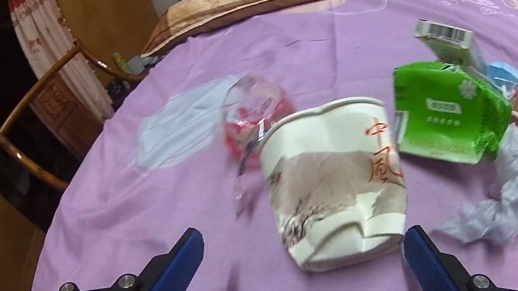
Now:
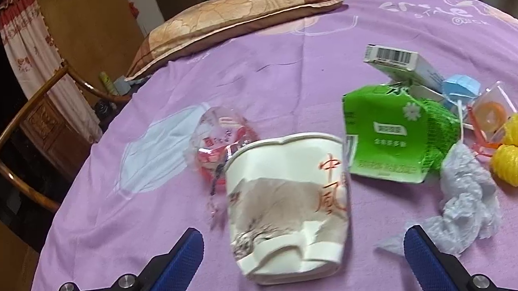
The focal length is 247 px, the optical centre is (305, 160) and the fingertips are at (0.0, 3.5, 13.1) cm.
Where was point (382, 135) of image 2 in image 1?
[435, 112]
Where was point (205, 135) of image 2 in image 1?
[237, 106]
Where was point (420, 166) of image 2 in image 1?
[475, 147]
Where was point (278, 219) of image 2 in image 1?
[328, 196]
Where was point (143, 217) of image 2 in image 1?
[162, 195]
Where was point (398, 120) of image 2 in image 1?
[452, 98]
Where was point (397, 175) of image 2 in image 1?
[452, 154]
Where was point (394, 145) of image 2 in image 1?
[447, 124]
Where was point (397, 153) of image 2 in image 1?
[450, 132]
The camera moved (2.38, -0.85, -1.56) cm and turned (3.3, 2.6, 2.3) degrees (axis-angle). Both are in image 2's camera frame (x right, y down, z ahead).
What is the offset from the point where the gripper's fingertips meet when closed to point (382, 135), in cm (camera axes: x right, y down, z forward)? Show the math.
Match in image 1: (435, 112)
Lens distortion: too large to triangulate
Depth by eye ~ 16.3 cm
Right of the camera ~ 5.3 cm
Down from the camera ~ -1.8 cm
Offset = (right, down, depth) - fingertips = (5.3, -1.8, 16.3) - (0.0, 3.5, 13.1) = (5.3, -5.3, 3.2) cm
Would closing now pinch that exact spot? no
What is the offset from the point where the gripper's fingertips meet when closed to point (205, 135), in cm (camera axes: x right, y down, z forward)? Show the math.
Match in image 1: (237, 106)
Lens distortion: too large to triangulate
Depth by eye ~ 18.3 cm
Right of the camera ~ -7.9 cm
Down from the camera ~ -2.0 cm
Offset = (right, down, depth) - fingertips = (-7.9, -2.0, 18.3) - (0.0, 3.5, 13.1) = (-7.9, -5.5, 5.2) cm
Would closing now pinch that exact spot? no
